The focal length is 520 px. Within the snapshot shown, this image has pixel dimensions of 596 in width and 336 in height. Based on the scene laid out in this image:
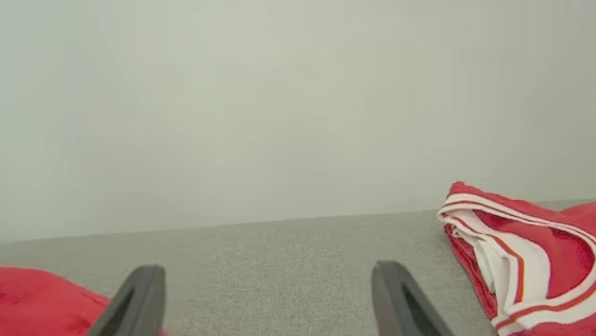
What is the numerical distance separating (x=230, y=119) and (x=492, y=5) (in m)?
0.306

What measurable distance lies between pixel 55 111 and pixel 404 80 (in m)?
0.402

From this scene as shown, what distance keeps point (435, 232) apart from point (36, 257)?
337 millimetres

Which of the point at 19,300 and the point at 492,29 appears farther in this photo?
the point at 492,29

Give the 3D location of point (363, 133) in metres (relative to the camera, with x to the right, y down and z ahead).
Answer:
(0.076, -0.038, 0.618)

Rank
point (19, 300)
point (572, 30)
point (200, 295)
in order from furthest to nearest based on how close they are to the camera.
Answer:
point (572, 30)
point (200, 295)
point (19, 300)

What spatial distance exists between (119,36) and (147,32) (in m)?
0.031

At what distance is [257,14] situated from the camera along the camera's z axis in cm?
58.8

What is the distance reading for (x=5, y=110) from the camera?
0.618m

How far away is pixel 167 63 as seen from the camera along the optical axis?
1.975 ft

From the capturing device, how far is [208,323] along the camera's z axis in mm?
310

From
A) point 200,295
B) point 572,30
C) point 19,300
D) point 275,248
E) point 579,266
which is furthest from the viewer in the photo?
point 572,30

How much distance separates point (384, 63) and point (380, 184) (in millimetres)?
138

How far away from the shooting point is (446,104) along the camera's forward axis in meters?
0.609

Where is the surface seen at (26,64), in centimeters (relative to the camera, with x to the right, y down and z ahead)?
(-30.8, -11.6, 60.4)

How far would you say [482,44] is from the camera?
1.940 ft

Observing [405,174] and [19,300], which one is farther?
[405,174]

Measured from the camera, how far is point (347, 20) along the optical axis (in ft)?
1.931

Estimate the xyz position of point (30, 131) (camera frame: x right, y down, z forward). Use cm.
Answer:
(-31.9, -4.3, 62.4)

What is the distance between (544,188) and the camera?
63.1 cm

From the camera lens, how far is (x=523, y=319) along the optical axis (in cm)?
25.7

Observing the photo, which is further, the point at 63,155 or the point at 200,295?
the point at 63,155

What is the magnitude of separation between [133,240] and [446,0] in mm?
404
